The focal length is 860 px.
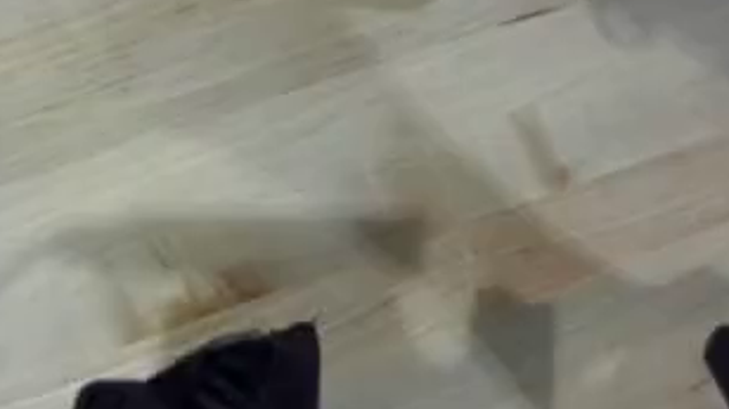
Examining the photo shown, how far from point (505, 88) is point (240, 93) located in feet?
0.45

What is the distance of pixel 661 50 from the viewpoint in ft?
1.55

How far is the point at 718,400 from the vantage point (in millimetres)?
454

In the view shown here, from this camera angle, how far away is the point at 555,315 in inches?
17.50

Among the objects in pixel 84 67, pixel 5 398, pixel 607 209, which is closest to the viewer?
pixel 5 398

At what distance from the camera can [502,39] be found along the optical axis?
0.46 m

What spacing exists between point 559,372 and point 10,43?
31.7 cm

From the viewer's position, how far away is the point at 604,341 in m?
0.45

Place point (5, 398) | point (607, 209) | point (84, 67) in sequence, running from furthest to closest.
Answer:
point (607, 209) → point (84, 67) → point (5, 398)

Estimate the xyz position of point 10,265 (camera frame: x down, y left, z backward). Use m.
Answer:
(0.029, 0.169, -0.402)

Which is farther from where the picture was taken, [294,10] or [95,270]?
[294,10]

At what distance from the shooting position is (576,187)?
455mm

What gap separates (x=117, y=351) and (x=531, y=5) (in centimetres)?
27.4

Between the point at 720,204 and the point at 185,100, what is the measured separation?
28.3 centimetres

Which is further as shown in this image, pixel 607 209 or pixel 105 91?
pixel 607 209

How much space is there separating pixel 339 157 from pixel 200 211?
75mm

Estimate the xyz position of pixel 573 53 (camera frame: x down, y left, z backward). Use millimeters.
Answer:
(-78, -108, -464)

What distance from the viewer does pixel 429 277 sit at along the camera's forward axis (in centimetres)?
43.6

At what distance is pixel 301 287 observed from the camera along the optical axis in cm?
42.4

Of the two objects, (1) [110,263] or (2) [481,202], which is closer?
(1) [110,263]

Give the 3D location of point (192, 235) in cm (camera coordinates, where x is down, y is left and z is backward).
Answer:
(1.5, 8.4, -41.8)

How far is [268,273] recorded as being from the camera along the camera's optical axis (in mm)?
422

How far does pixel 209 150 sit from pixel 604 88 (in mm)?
208
